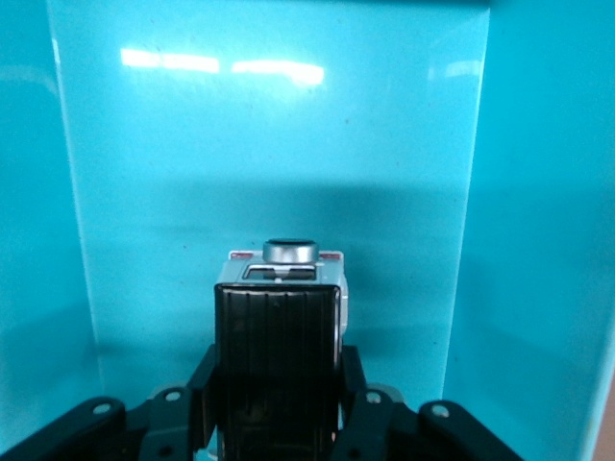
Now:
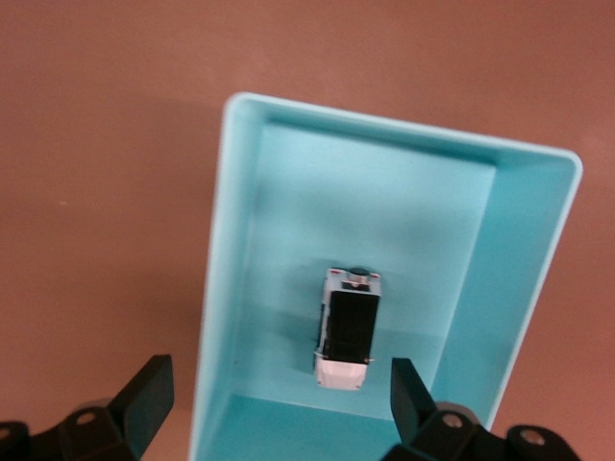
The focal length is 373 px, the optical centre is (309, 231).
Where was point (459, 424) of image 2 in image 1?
on the gripper
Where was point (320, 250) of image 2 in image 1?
[216, 221]
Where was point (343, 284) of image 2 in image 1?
[252, 272]
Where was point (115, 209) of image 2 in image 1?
out of view
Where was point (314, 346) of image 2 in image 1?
hidden
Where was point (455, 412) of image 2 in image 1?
on the gripper
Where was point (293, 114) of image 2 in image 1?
out of view
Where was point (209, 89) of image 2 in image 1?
out of view
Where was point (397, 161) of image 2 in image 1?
[318, 39]
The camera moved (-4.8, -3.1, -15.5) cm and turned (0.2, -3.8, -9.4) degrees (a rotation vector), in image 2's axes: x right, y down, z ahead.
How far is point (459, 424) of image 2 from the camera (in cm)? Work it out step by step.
In image 1: it moves with the camera, so can't triangulate
Depth ≈ 10.2 cm
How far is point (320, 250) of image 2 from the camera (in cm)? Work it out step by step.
In image 1: (216, 221)
Lens distortion: small
Corrected for the turn = (216, 221) rotated by (-0.2, 3.8, 9.4) degrees = (245, 210)
Disparity in x = 245 - 320 = -75 px
Pixels from centre = 245 - 309 = -64 px
Depth = (focal length · move right - pixels from centre · move ahead) / disparity = (373 · (-4.8) - (-64) · (-15.5)) / (-75) = (-1790.4 - 992) / (-75) = -2782.4 / (-75) = 37.1 cm
